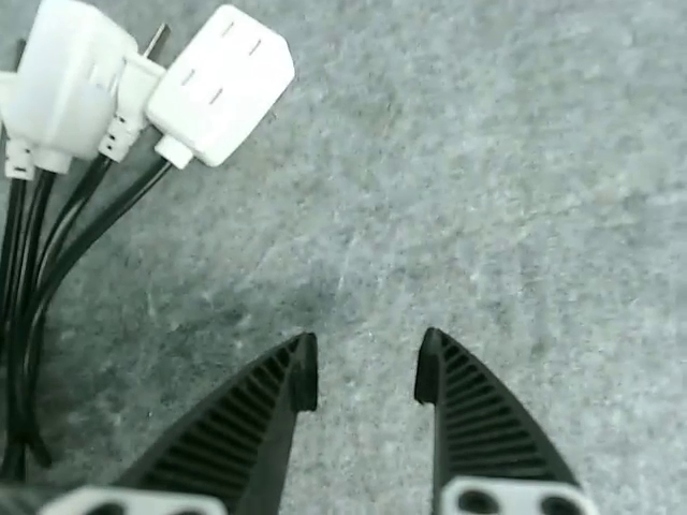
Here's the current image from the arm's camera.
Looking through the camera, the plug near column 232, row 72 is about 6.4 in away.
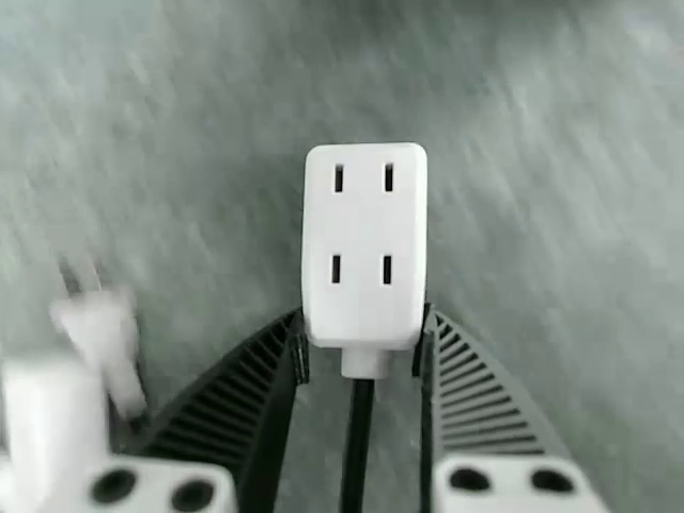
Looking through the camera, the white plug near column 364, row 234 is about 4.7 in away.
